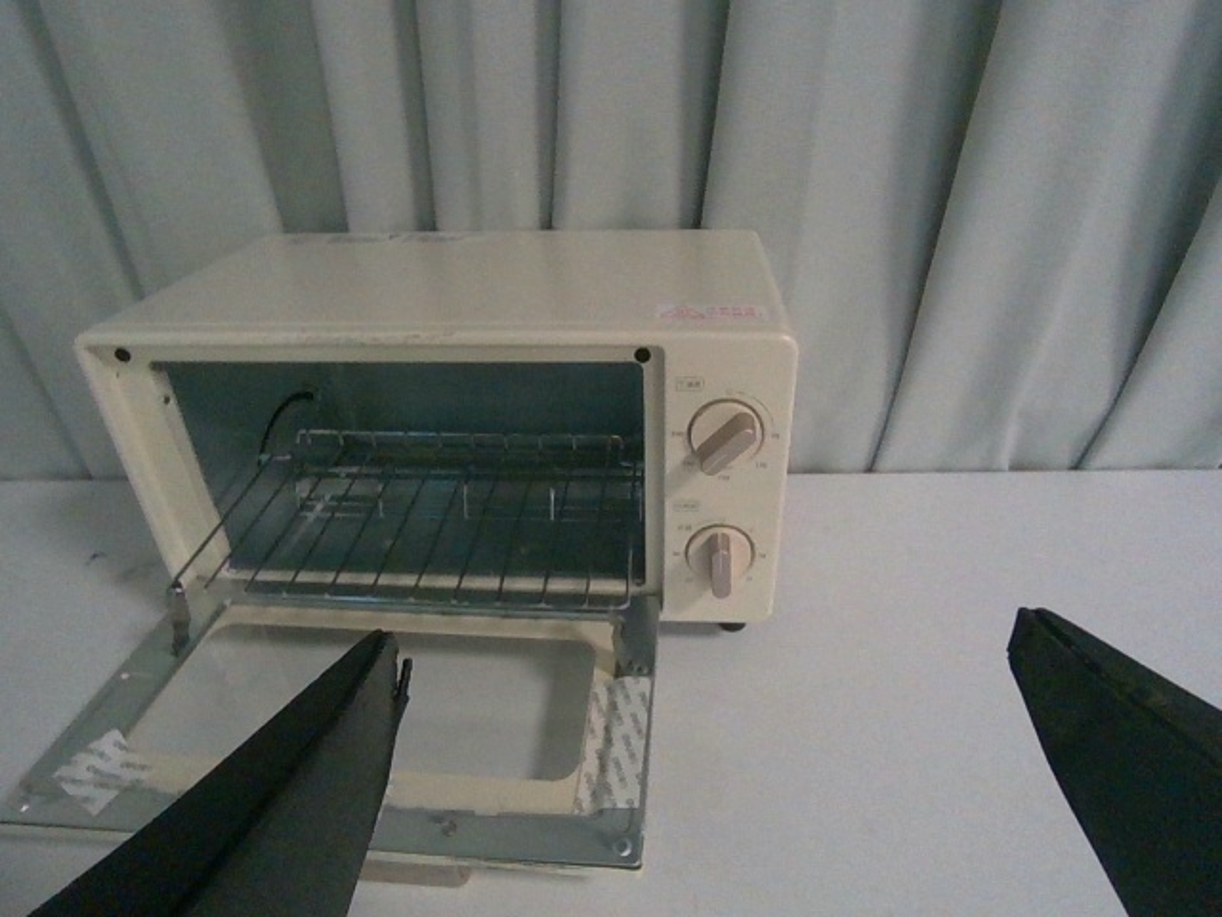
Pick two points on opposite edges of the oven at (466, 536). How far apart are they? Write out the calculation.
Real size: about 35.3 cm
Edges: (141, 505), (776, 567)
Apparent size = sqrt((776 - 141)^2 + (567 - 505)^2) = 638 px
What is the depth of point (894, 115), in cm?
48.4
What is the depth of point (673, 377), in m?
0.358
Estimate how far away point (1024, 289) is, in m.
0.530
